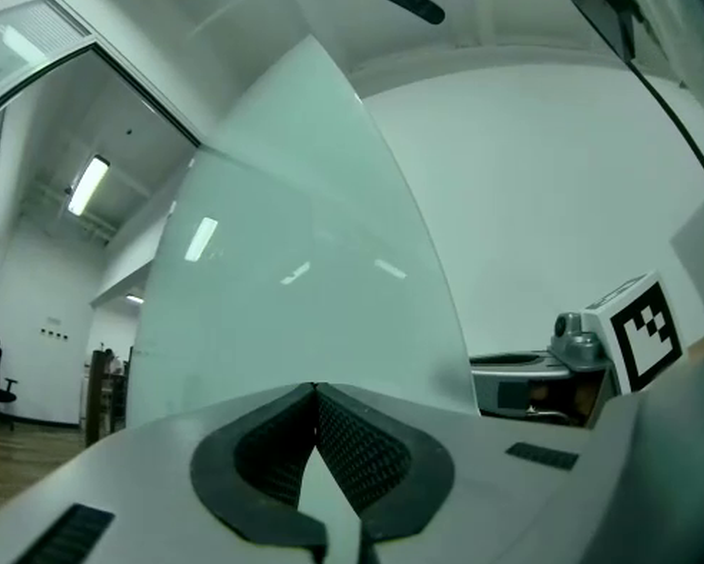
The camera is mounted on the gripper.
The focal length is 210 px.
Which one is closer up, the surface at (148, 246) or the surface at (138, 188)?
The surface at (148, 246)
Check whether the distance from the camera to the surface at (112, 281) is below 82 centimetres. True or false?
False
Compute the depth of the surface at (116, 234) in camera coordinates. Answer in centimetres. A rough figure will do. Spell it out.
Two hundred twenty-two centimetres
Distance of the surface at (138, 188) relative to the surface at (148, 246)? Answer in centimetres. A rough figure will do. Spell it out.
One hundred twenty-six centimetres
If I'm looking through this camera, how far away is the surface at (231, 83)? Answer in centimetres. A rough figure will do. Spell it out.
One hundred twenty-one centimetres
What's the z-distance of the surface at (421, 109) from the camera? Answer in centimetres. A rough figure will do. Spell it out.
Eighty-nine centimetres
Give me the depth of the surface at (165, 178). Answer in centimetres. A rough figure will do. Spell it out.
Two hundred eight centimetres
